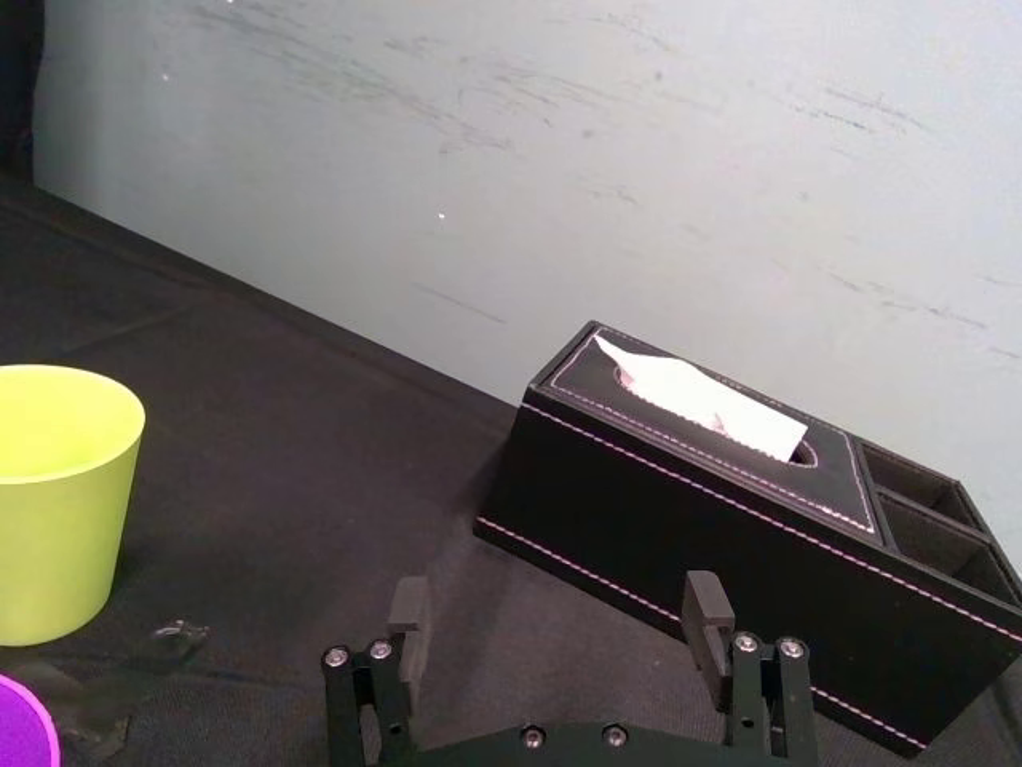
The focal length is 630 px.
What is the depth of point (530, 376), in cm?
75.0
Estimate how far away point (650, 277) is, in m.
0.660
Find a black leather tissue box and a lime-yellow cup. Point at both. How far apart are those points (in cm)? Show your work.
Black leather tissue box: pixel (842, 547), depth ≈ 27.1 cm
Lime-yellow cup: pixel (72, 424), depth ≈ 22.7 cm
Gap in the image plane ≈ 30.8 cm
Depth gap = 27.1 - 22.7 = 4.4 cm
Total distance = √(gap in the image plane² + depth gap²) = √(30.8² + 4.4²) = 31.1 cm
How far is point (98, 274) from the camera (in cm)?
44.8
